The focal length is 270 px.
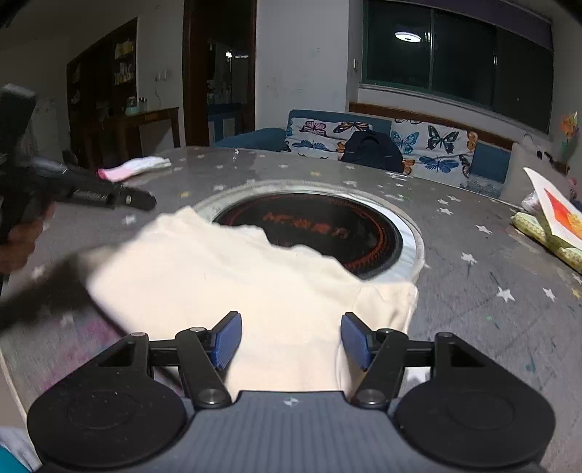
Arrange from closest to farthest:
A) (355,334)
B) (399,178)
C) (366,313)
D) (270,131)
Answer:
(355,334), (366,313), (399,178), (270,131)

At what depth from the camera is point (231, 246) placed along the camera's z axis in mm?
247

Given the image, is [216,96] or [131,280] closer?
[131,280]

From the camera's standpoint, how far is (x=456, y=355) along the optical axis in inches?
2.84

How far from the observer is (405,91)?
6.383 ft

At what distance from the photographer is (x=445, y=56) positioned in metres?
1.739

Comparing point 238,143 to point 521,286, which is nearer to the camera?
point 521,286

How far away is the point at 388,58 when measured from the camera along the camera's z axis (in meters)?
1.989

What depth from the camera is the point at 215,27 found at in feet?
7.680

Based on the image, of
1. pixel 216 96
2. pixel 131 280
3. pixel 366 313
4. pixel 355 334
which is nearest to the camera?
pixel 355 334

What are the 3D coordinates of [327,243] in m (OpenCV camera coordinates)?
(0.041, -0.010, 0.303)

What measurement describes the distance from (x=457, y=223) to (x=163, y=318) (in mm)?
398

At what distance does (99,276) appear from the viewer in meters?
0.188

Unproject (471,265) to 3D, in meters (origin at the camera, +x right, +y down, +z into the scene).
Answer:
(0.207, 0.016, 0.260)

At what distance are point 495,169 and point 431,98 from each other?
0.909 m

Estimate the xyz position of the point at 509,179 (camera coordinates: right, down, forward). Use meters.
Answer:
(1.448, -0.477, 1.308)

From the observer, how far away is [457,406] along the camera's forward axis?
0.044 meters

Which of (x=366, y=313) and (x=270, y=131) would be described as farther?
(x=270, y=131)

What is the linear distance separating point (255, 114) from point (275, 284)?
2290 mm

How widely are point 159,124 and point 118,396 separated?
3189 millimetres

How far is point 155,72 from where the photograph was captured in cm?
219.7

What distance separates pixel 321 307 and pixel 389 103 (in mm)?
2475

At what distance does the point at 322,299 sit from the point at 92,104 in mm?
4531
